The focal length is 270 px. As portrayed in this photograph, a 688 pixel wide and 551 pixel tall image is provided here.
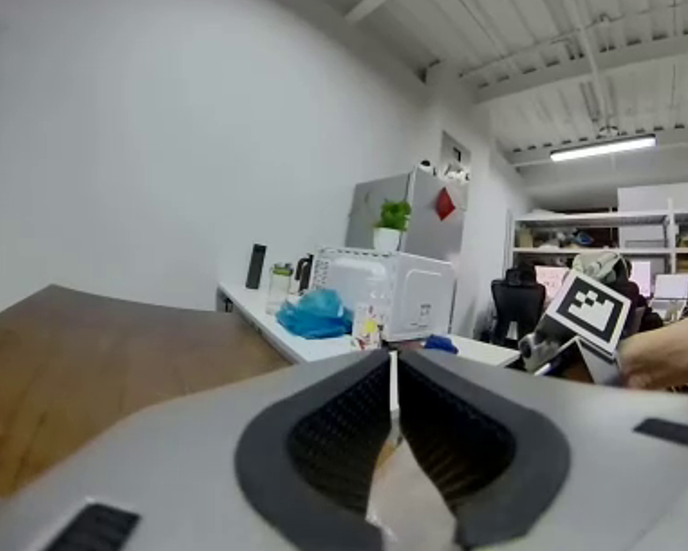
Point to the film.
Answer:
[416, 521]

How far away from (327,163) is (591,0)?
210.1 centimetres

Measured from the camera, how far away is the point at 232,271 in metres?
1.308

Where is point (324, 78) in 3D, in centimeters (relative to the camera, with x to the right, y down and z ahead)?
(-15.4, -118.6, 139.2)

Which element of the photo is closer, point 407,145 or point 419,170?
point 419,170

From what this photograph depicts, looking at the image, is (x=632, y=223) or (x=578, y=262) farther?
(x=632, y=223)

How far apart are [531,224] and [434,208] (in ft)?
7.911

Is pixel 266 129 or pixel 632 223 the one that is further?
pixel 632 223

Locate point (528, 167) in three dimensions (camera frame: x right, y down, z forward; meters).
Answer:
(2.601, -1.454, 3.108)

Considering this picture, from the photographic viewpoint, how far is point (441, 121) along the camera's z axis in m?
1.808

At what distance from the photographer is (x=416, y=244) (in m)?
1.306

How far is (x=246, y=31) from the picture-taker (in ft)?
3.540

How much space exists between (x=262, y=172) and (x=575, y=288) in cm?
138.4

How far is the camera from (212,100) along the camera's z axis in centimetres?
109.1

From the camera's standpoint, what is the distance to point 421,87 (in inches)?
73.43

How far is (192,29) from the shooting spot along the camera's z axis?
0.937m

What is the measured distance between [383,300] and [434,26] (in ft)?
7.011

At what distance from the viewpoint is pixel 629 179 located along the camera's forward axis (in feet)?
6.903
